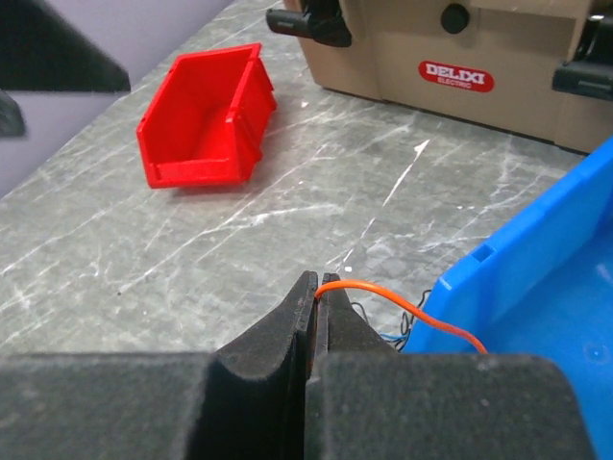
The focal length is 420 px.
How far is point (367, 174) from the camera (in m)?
0.450
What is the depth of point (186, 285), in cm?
42.1
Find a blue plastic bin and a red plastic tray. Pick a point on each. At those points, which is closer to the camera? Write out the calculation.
Blue plastic bin: at (596, 288), depth ≈ 32.3 cm
Red plastic tray: at (202, 125), depth ≈ 56.3 cm
Compare the depths: 32.3 < 56.3
Closer: blue plastic bin
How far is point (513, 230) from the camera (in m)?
0.246
